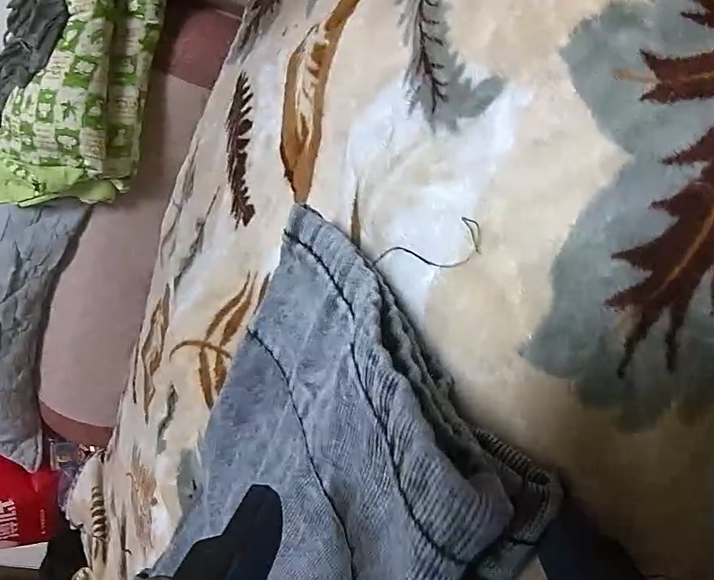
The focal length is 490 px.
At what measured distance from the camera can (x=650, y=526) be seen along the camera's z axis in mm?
78

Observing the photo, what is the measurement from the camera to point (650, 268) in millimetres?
93

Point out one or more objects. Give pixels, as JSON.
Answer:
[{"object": "pants", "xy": [346, 439]}, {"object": "loose thread", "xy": [434, 258]}]

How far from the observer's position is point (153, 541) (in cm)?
40.9

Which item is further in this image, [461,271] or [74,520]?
[74,520]

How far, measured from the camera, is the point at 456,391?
0.132 m

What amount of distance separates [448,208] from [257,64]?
0.356m

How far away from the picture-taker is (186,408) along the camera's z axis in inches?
14.09

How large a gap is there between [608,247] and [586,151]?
29mm

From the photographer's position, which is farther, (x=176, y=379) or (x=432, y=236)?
(x=176, y=379)

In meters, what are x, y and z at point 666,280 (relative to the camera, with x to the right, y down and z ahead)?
(0.066, -0.004, 0.090)

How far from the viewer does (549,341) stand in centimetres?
11.1

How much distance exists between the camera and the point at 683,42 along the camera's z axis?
9.2 cm

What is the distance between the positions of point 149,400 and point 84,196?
30.7cm

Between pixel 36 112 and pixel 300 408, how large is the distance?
568 millimetres

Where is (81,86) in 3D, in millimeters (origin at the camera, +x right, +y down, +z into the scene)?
(-337, -259, 486)

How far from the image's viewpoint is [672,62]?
0.094 meters

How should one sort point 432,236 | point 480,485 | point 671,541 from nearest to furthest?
point 671,541 → point 480,485 → point 432,236
